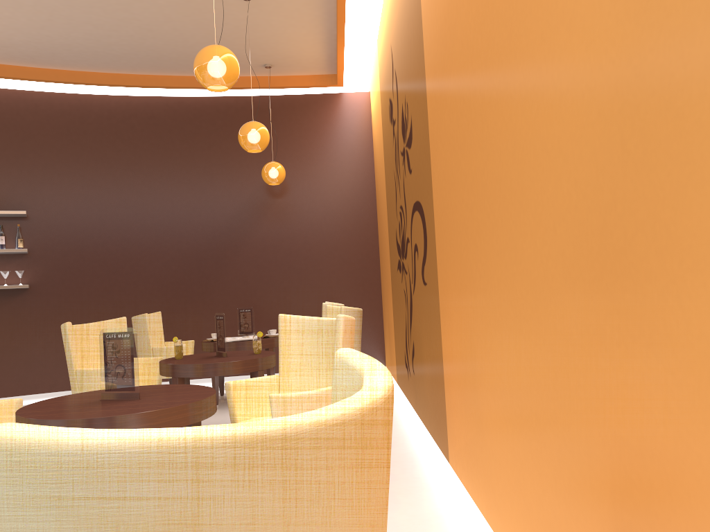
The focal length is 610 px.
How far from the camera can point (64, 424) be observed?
245 centimetres

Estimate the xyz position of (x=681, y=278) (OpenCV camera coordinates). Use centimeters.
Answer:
(56, 2, 105)

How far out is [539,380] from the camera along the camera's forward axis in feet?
6.03

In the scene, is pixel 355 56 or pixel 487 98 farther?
pixel 355 56

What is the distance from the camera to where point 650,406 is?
3.88 feet

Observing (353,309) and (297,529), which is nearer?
(297,529)

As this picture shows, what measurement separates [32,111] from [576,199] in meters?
7.73

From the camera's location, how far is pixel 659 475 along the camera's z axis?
3.82 feet

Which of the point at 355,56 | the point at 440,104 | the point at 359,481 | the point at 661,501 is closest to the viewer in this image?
the point at 359,481

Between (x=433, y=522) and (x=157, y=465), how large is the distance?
8.58ft

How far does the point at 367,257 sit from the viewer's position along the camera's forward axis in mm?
8201

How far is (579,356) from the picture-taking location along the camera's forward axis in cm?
152

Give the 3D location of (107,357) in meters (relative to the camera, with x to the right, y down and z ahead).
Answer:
(-1.17, 0.43, 2.90)

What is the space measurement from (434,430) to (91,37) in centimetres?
550

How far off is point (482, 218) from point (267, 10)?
4687mm

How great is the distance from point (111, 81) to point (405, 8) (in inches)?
188

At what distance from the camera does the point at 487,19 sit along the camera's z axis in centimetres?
221

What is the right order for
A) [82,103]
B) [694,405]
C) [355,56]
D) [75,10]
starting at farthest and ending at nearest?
[82,103] > [355,56] > [75,10] > [694,405]

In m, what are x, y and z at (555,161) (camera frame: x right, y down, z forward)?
(0.53, -0.28, 1.61)

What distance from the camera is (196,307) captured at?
7.97 m

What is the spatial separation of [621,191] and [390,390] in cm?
68

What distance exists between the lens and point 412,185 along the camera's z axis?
447 cm

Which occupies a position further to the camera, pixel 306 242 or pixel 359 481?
pixel 306 242
